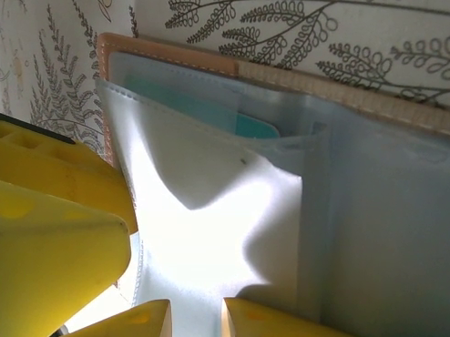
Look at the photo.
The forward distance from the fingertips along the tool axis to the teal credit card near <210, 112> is 0.018 m.
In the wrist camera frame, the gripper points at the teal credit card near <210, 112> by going up.
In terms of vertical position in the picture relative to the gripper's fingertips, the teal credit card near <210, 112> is further up.
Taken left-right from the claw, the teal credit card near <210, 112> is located 0.003 m right.
